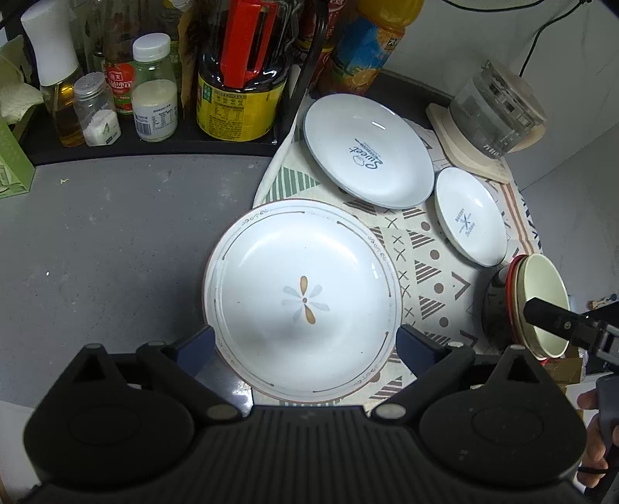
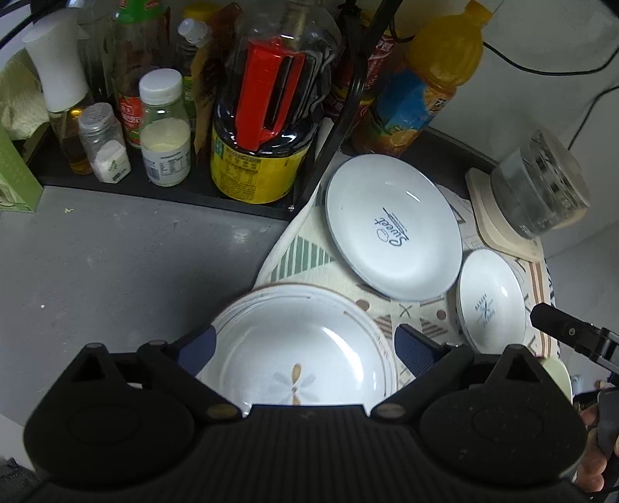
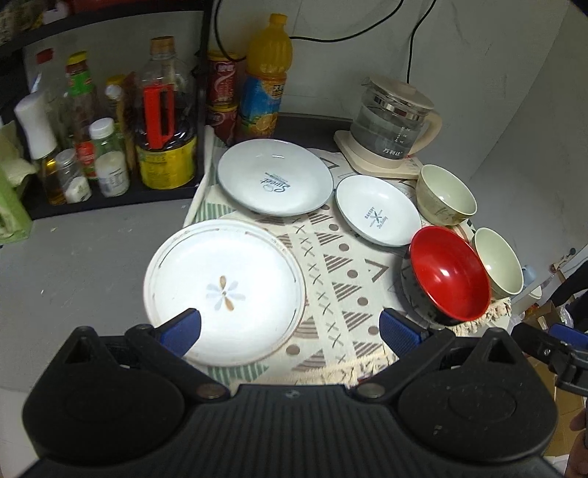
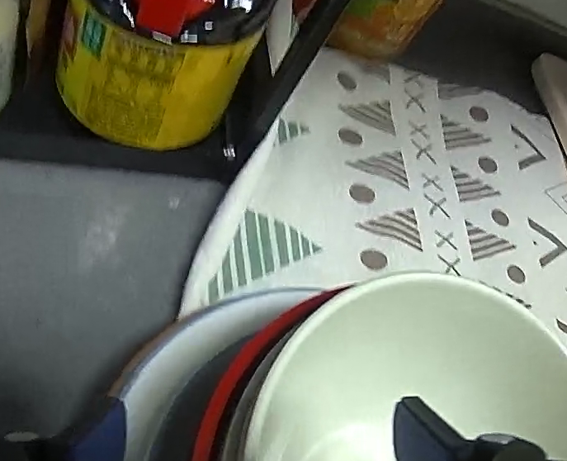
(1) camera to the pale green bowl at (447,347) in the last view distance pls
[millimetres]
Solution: 220 millimeters
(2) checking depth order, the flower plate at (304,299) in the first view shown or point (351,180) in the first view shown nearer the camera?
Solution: the flower plate at (304,299) in the first view shown
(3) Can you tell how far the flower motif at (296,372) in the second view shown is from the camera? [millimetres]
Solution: 270 millimeters
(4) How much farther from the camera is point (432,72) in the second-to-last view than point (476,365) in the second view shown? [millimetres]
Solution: 481 millimeters
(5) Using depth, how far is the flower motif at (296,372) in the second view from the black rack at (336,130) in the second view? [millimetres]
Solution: 223 millimeters
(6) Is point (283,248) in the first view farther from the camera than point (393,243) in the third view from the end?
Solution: nope
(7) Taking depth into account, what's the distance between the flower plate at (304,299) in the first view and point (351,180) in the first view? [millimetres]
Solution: 175 millimeters
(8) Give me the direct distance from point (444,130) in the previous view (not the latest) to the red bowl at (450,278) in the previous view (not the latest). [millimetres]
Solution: 606 millimeters
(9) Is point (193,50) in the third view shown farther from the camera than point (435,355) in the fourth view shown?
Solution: yep
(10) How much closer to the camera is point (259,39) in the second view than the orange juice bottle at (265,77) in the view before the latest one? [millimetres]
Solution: 271 millimeters
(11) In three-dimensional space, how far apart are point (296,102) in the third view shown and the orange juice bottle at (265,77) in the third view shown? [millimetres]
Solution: 171 millimeters
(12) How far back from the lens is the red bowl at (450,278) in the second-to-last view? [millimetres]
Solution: 420 millimeters
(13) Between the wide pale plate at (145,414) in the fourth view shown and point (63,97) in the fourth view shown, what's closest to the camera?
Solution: the wide pale plate at (145,414) in the fourth view shown
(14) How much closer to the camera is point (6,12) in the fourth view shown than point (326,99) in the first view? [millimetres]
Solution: 103 millimeters
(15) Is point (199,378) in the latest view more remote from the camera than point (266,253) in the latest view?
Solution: nope
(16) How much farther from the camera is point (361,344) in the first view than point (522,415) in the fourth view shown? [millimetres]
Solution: 70 millimeters
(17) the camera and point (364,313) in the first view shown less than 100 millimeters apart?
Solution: nope
